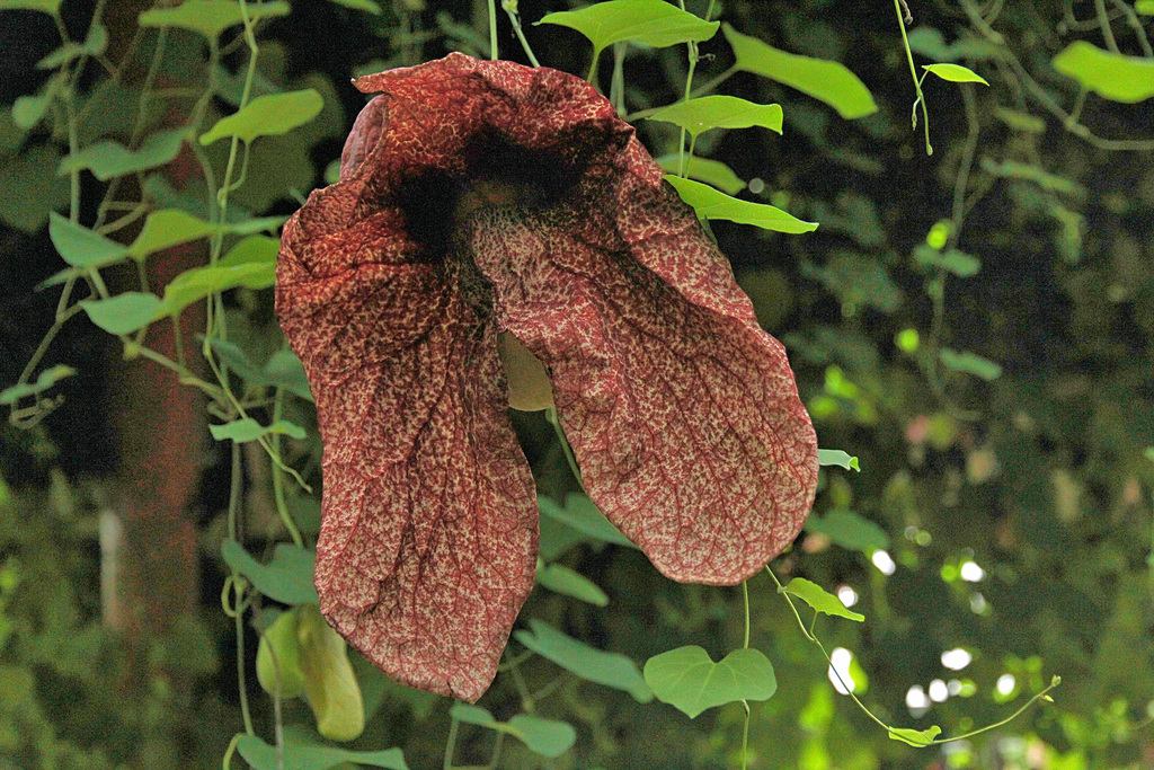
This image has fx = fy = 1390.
[request] What's the distance to the green leaf near (804, 74) from the camera position (metres)?
[reply] 0.621
[request] Please identify which of the small leaf near (735, 208) and the flower bud near (329, 678) is nearest the camera.
[reply] small leaf
[request] how long the flower bud near (329, 678) in real life
Use metres.
[reply] 0.070
